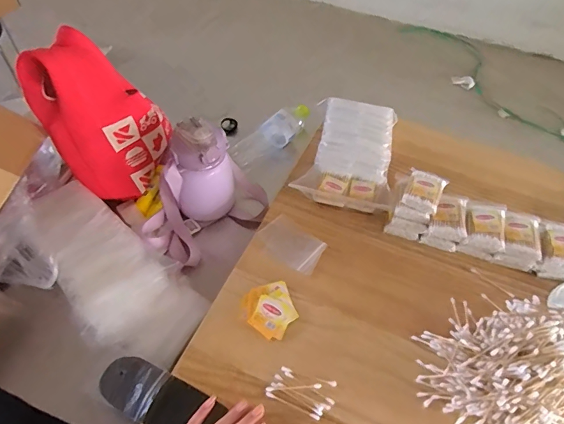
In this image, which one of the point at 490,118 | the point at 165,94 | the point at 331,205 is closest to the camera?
the point at 331,205

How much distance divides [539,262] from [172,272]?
57.5 centimetres

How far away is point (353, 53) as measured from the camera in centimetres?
213.7

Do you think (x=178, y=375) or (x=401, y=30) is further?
(x=401, y=30)

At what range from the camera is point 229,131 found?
0.902m

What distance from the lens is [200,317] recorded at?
1.934 feet

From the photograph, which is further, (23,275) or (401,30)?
(401,30)

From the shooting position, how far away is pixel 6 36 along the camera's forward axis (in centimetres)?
107.5

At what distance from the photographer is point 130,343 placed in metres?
0.564

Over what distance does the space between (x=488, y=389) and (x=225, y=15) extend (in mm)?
2122

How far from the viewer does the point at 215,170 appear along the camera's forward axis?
0.667 m

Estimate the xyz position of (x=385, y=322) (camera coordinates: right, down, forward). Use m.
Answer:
(0.151, 0.161, 0.586)

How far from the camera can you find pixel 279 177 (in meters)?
0.889

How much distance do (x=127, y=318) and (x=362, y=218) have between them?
406 mm

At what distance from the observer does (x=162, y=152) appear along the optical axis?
738 mm

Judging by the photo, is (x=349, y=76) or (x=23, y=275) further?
(x=349, y=76)

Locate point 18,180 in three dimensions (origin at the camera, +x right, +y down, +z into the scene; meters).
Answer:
(-0.395, -0.047, 0.605)

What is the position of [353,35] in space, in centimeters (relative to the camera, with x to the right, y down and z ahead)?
(37.4, -91.9, 210.1)

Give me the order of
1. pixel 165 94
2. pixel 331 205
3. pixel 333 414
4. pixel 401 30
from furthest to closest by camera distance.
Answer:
1. pixel 401 30
2. pixel 165 94
3. pixel 331 205
4. pixel 333 414

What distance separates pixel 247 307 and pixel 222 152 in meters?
0.247

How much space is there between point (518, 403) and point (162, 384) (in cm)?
42.2

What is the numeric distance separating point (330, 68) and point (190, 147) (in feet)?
5.809

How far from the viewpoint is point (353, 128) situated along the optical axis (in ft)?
2.373
